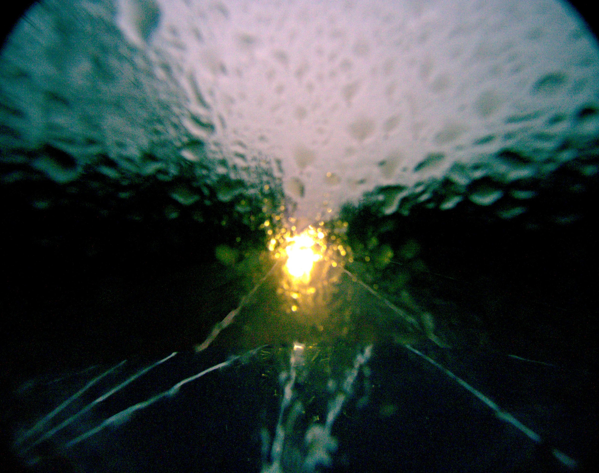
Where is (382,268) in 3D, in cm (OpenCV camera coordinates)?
(423, 151, 1090)

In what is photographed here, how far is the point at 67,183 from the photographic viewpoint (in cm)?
990

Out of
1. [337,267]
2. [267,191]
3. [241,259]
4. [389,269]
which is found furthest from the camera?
[267,191]

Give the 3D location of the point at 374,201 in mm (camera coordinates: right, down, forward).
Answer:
(13107, -6607, 37092)

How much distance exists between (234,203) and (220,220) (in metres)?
4.42

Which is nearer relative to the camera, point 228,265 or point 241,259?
point 228,265

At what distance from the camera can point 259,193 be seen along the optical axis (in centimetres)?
4803

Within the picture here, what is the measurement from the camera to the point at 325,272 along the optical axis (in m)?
9.48

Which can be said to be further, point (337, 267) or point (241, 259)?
point (241, 259)

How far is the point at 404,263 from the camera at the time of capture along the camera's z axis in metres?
12.8

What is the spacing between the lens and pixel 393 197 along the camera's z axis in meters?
35.1

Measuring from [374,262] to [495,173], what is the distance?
1518 cm

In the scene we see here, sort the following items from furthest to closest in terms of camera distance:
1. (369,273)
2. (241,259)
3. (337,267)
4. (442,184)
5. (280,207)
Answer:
(280,207) → (442,184) → (241,259) → (337,267) → (369,273)

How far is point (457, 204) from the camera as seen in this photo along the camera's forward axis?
21274mm

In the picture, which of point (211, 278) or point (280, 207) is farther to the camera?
point (280, 207)

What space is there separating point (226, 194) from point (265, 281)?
23.4 metres

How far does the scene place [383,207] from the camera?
132 ft

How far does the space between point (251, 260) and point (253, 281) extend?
24.4ft

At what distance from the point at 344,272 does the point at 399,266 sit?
12.8 ft

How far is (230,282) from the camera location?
27.1 feet

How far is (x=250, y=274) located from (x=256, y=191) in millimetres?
37293

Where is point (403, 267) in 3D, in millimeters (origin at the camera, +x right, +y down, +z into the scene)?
(5352, 1477, 10923)

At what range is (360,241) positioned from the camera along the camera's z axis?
154ft
